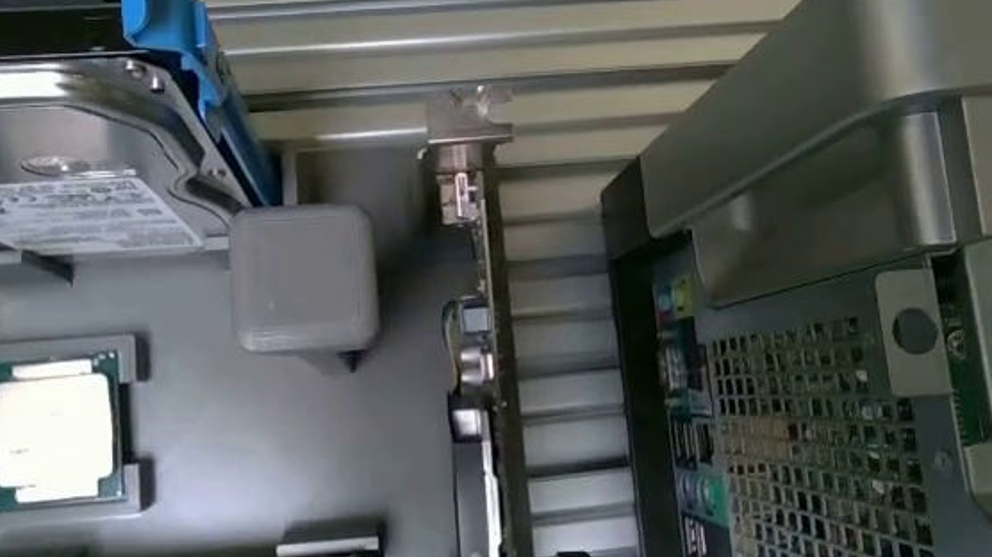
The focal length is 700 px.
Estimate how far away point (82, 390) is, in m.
0.254
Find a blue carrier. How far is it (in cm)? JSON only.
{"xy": [166, 13], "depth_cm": 13.0}
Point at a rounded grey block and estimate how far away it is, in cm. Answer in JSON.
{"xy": [305, 279], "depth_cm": 13.6}
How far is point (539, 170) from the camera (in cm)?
29.3
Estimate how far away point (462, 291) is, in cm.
28.1
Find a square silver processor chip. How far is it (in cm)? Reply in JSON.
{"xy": [57, 429], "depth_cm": 25.1}
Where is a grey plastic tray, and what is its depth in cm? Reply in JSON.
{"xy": [207, 393], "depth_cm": 27.0}
